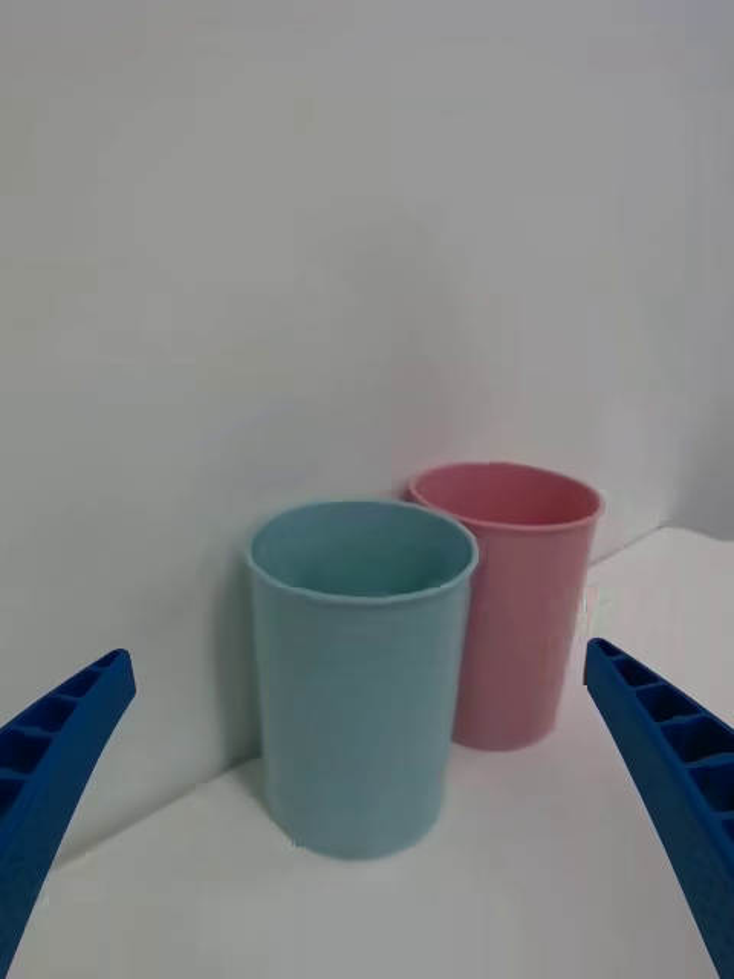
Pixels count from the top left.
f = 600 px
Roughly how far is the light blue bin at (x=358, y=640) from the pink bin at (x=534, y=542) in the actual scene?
~0.173 m
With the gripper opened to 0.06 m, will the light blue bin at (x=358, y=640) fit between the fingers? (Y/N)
N
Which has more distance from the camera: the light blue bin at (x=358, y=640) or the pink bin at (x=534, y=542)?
Farther: the pink bin
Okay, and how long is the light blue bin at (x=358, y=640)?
Roughly 0.265 m.
